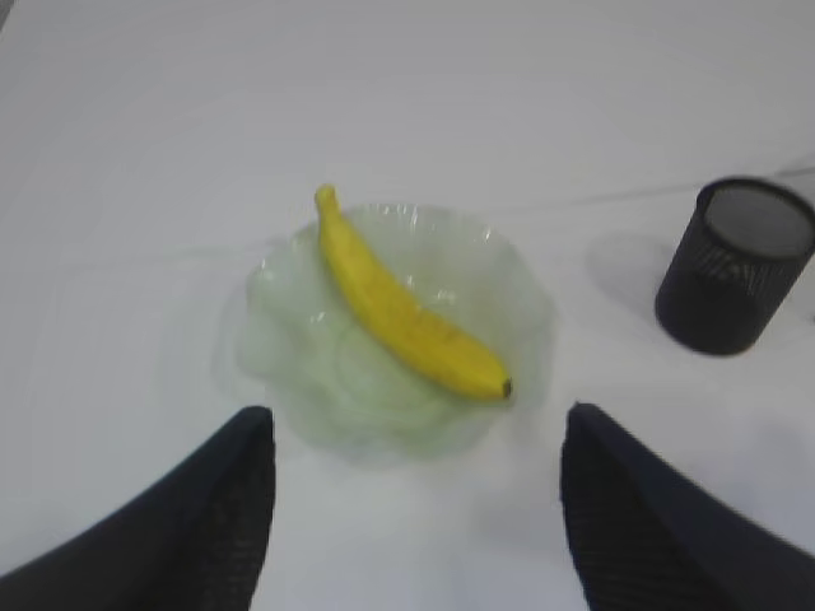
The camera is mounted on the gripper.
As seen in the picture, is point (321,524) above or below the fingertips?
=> below
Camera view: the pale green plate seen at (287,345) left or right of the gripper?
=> left
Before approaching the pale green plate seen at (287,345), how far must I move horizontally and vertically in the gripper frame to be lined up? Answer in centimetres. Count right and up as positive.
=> (-9.2, -13.2)
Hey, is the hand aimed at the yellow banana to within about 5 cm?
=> no
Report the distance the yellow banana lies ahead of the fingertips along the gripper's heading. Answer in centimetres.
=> 32.1
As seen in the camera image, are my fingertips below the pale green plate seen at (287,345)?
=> yes
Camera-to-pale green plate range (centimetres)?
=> 45.4
